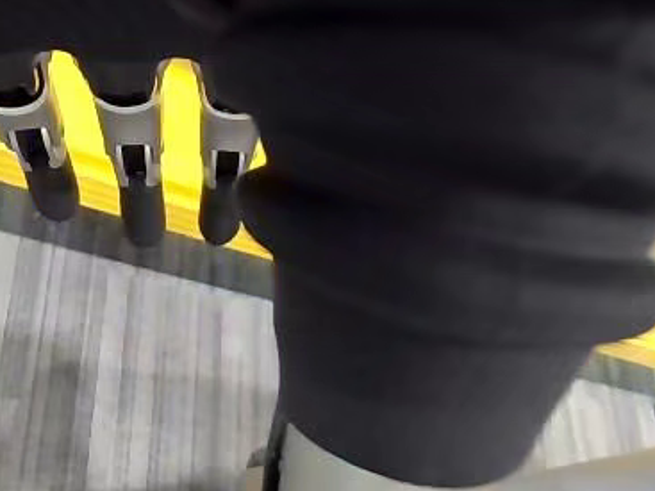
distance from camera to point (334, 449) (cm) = 6.7
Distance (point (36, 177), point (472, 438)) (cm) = 13.7
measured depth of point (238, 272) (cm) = 70.9
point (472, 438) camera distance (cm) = 6.2
